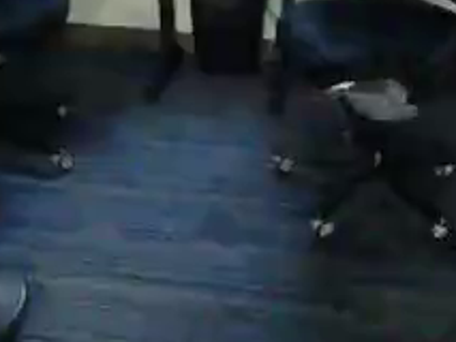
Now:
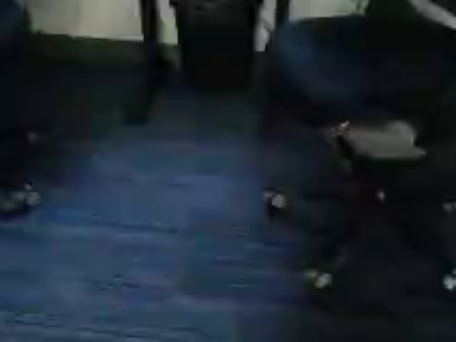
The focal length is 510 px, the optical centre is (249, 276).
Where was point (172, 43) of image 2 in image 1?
[186, 31]
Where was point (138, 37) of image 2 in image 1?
[154, 25]
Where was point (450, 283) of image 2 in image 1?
[438, 231]
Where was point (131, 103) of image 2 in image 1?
[150, 84]
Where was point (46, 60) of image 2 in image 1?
[69, 46]
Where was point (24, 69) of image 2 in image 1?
[50, 53]
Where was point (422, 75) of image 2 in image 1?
[413, 42]
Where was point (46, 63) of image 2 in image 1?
[69, 48]
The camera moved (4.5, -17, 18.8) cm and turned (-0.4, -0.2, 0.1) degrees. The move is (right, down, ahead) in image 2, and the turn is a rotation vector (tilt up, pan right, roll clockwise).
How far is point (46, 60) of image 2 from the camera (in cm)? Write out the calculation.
Same point in image 1: (69, 46)
Lens distortion: small
With the camera's turn undone = (69, 46) rotated by (0.4, 0.2, -0.1) degrees = (70, 42)
Disparity in x = 70 - 46 = 24 px
Pixels from centre = 70 - 249 = -179 px
Depth = (focal length * move right - pixels from centre * move ahead) / disparity = (510 * 4.5 - (-179) * 18.8) / 24 = (2295 - (-3365.2)) / 24 = 5660.2 / 24 = 235.8 cm
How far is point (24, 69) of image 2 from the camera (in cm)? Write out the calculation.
Same point in image 1: (50, 53)
Lens distortion: small
With the camera's turn undone = (50, 53) rotated by (0.4, 0.2, -0.1) degrees = (51, 49)
Disparity in x = 51 - 24 = 27 px
Pixels from centre = 51 - 249 = -198 px
Depth = (focal length * move right - pixels from centre * move ahead) / disparity = (510 * 4.5 - (-198) * 18.8) / 27 = (2295 - (-3722.4)) / 27 = 6017.4 / 27 = 222.9 cm
